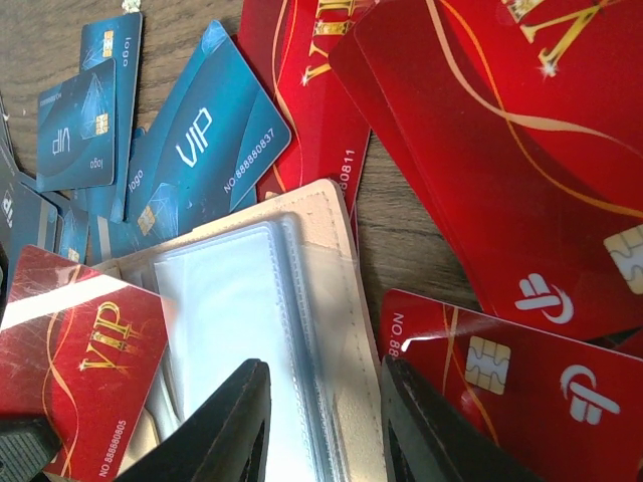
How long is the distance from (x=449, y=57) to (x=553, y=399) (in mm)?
73

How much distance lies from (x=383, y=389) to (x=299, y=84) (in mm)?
84

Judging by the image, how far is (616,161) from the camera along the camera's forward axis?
69mm

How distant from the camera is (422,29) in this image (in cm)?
8.7

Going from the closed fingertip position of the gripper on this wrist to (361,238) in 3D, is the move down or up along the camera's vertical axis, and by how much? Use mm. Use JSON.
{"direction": "up", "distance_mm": 35}

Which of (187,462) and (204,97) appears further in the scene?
(204,97)

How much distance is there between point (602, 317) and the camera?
0.071 metres

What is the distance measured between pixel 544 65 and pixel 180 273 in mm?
112

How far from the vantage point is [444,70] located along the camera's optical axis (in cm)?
8.5

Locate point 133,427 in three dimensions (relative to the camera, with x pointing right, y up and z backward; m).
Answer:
(-0.070, -0.070, -0.146)

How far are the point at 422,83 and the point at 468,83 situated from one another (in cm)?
1.0

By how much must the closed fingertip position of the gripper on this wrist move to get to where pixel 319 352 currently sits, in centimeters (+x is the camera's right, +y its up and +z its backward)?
(-0.1, 0.5, -0.7)

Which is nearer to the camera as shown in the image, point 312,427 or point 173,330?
point 312,427

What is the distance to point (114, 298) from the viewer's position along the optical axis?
13.3cm

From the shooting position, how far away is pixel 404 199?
9.5 centimetres

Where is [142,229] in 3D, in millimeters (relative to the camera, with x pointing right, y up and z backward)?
(-72, 5, -158)

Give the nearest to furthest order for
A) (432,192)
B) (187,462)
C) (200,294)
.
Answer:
(187,462) → (432,192) → (200,294)

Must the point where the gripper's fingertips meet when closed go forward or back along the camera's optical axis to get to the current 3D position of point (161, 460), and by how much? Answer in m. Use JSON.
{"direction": "back", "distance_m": 0.042}

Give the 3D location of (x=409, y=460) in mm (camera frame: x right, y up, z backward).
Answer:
(17, -42, -75)

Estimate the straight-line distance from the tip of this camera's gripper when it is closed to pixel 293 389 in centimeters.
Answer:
1.2

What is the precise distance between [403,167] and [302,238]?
0.033m

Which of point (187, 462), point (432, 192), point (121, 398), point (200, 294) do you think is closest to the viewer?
point (187, 462)

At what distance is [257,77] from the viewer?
11.9cm

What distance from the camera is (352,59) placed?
0.099 m

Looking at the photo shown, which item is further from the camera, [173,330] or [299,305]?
[173,330]

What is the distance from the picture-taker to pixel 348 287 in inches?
4.01
